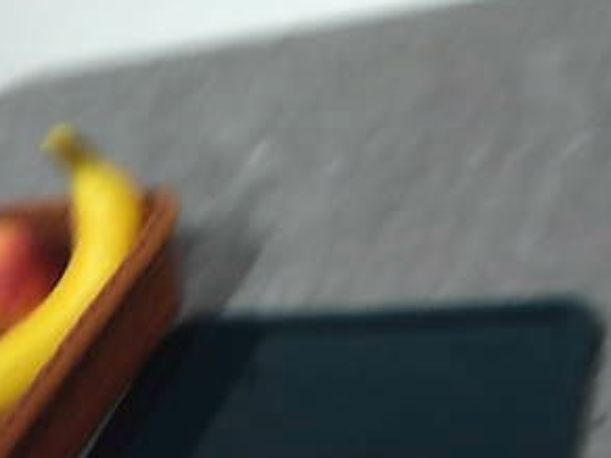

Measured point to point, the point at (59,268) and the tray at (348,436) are 23.8 centimetres apart.
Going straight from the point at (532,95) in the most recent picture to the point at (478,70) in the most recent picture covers 6.9 centimetres.
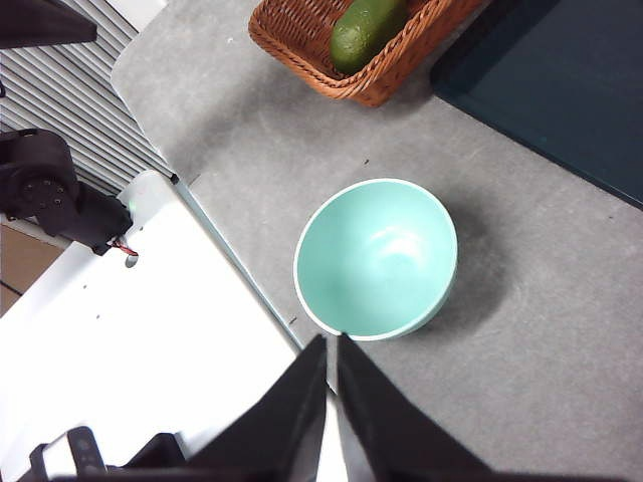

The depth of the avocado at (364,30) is 39.5 centimetres.
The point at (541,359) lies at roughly 29.3 centimetres from the camera.
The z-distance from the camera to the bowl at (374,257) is 37.0 centimetres.
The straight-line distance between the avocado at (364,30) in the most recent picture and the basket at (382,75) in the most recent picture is 5.1 centimetres.
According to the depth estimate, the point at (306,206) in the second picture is 42.8 centimetres from the camera.
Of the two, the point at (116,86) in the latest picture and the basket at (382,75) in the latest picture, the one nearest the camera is the basket at (382,75) in the latest picture.
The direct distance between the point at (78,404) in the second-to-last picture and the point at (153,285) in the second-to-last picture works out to 8.2 centimetres.
